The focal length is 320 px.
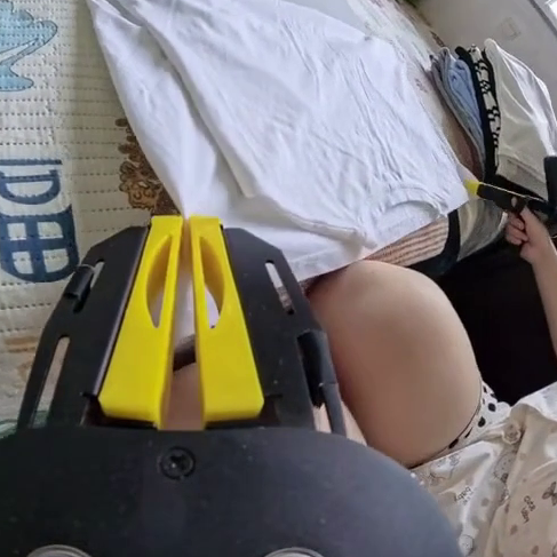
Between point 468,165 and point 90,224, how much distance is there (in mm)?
1252

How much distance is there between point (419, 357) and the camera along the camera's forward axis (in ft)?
1.268

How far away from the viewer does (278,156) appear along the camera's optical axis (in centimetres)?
43.1

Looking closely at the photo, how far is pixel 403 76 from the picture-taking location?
2.849 feet

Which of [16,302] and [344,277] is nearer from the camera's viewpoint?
[16,302]

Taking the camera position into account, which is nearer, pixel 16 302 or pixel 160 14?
pixel 16 302

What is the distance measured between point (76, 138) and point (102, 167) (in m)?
0.048

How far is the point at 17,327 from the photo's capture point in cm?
22.0

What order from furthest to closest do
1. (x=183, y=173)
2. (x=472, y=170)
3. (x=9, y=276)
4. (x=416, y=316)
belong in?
(x=472, y=170) > (x=416, y=316) > (x=183, y=173) > (x=9, y=276)

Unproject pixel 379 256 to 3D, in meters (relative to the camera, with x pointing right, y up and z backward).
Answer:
(0.184, 0.034, -0.586)

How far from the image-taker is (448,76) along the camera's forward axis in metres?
1.096

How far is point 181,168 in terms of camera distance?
1.095 ft

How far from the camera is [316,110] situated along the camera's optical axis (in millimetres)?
516

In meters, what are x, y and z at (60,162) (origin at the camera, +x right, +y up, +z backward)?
(-0.219, 0.113, -0.258)

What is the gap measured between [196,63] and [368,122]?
1.294 feet

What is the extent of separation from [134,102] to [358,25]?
2.777 ft

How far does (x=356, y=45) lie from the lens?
2.347ft

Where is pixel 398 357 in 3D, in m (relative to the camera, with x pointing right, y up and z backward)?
(0.149, -0.098, -0.392)

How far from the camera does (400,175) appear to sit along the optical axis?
0.641 metres

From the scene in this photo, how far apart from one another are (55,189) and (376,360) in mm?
414

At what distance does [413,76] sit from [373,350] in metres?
1.098

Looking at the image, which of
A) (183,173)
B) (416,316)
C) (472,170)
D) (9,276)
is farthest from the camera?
(472,170)
